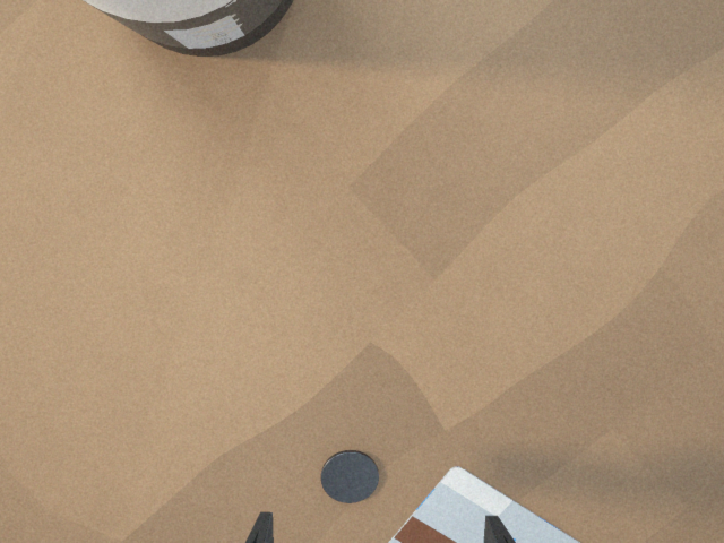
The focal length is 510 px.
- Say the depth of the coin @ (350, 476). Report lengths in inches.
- roughly 8.0 inches
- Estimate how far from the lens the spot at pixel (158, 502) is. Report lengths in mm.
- roughly 202 millimetres
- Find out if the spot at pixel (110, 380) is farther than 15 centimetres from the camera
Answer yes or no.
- yes
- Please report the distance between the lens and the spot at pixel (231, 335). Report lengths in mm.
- roughly 187 millimetres
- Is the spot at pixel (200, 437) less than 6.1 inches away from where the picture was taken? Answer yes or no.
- no
